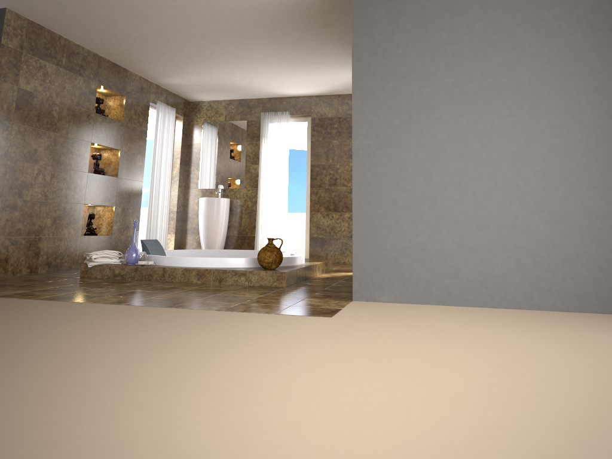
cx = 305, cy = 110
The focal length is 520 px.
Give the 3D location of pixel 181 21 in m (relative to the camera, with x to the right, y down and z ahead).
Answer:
(-1.25, -0.90, 5.22)

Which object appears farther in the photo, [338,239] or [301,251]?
[301,251]

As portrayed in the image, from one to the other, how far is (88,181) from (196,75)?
1976 mm

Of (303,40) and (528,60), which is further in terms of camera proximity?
(303,40)

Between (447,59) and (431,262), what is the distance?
1440 mm

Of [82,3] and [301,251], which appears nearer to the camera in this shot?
[82,3]

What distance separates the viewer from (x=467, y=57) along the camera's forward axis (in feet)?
12.3

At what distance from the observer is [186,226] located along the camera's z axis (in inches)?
319

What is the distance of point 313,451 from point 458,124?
9.18 feet

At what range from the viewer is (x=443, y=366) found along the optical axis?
1893 mm

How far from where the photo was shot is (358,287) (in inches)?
141

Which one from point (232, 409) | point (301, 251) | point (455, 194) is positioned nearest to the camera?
point (232, 409)

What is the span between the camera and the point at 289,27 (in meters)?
5.33

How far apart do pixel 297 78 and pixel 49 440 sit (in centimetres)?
609

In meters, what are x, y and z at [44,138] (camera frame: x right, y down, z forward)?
(-2.71, 0.29, 5.36)

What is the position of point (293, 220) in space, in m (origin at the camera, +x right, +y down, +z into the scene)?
(-0.24, 2.19, 10.31)

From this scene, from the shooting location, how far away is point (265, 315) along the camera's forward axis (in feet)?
9.64

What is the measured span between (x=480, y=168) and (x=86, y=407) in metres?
2.83

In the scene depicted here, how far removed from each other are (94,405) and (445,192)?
2663 millimetres

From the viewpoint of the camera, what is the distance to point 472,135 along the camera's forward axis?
3.62 meters

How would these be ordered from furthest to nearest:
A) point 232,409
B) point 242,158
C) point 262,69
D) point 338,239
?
point 242,158
point 338,239
point 262,69
point 232,409

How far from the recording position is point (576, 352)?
214 centimetres

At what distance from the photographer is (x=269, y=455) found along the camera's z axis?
1.13 meters
